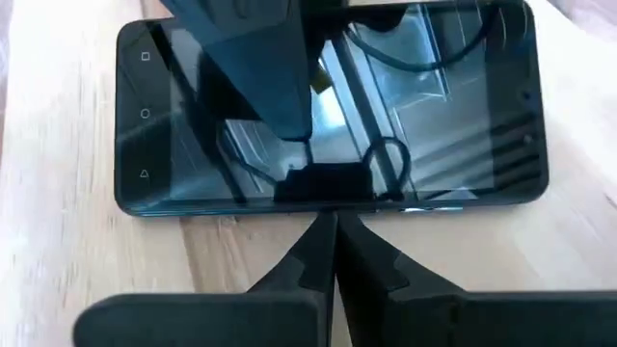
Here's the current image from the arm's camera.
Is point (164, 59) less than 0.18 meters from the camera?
yep
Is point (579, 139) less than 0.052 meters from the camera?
nope
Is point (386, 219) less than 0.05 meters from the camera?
nope
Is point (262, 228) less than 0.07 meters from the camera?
nope
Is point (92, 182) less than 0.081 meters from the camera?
nope
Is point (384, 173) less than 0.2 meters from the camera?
yep
